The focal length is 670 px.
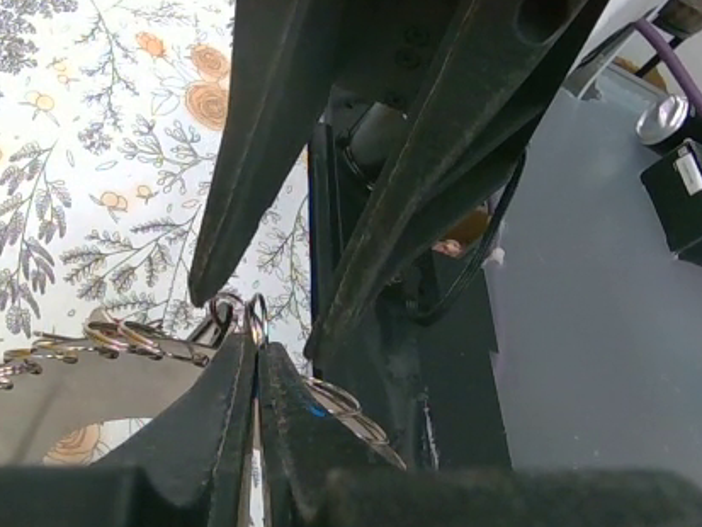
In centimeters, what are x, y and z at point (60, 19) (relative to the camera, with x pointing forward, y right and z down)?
(36.8, -16.8, -14.2)

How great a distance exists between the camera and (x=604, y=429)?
0.440 metres

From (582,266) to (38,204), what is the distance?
397mm

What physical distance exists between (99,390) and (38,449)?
1.28 inches

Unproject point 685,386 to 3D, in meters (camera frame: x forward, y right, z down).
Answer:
(0.521, 0.244, 0.091)

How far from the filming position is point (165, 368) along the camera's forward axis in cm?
15.4

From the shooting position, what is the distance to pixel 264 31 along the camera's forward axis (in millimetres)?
130

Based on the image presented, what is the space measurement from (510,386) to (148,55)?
0.968 feet

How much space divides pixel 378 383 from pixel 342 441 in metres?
0.272

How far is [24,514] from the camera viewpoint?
0.098ft

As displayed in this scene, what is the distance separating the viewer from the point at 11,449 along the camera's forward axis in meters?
0.172

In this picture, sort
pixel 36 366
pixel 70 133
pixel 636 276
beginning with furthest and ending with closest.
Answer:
pixel 636 276 → pixel 70 133 → pixel 36 366

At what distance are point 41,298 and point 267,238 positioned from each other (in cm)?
13.0

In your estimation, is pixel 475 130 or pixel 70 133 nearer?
pixel 475 130

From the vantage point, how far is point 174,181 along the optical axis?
0.351 metres

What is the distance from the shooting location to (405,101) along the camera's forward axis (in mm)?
181

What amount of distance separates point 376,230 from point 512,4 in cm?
4.7

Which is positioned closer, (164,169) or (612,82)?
(164,169)

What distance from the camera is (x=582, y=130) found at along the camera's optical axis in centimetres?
65.9

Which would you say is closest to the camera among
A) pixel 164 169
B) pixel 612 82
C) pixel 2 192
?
pixel 2 192

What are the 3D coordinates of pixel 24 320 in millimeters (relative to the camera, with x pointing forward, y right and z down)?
(264, -137, 24)

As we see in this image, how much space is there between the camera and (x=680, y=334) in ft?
1.829

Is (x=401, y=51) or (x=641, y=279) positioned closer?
(x=401, y=51)
